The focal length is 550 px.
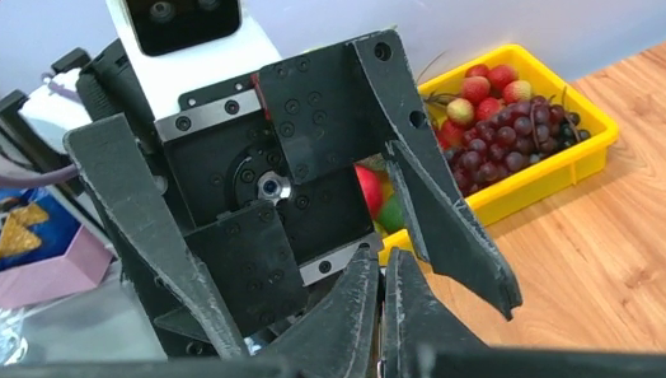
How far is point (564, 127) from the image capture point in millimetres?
616

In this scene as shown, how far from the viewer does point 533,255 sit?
57.2 centimetres

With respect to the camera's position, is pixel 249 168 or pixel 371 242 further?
pixel 371 242

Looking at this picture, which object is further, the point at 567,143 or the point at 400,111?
the point at 567,143

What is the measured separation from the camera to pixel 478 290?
19.2 cm

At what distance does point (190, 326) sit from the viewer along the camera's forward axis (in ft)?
0.653

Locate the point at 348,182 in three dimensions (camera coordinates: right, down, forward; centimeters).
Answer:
(0.8, -0.3, 24.8)

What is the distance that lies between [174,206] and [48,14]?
20.40 inches

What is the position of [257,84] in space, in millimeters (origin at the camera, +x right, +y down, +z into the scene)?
(-29, -41, 220)

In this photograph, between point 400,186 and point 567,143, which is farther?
point 567,143

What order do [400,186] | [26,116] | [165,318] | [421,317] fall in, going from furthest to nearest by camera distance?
[26,116], [400,186], [165,318], [421,317]

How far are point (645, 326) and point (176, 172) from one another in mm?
450

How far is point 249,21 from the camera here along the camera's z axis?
24.0 centimetres

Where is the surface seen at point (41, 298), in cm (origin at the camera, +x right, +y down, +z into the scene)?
(-42.3, 16.0, 83.0)

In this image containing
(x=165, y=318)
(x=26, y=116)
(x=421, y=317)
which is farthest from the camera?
(x=26, y=116)

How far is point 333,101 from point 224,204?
63 mm

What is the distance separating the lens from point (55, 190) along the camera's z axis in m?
0.749

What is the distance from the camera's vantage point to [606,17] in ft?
2.474

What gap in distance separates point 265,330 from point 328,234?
5.0 centimetres

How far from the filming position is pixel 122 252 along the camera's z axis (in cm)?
20.2

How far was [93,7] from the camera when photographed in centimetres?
63.5

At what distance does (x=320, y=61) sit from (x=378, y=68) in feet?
0.079

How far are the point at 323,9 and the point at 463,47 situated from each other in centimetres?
20.4
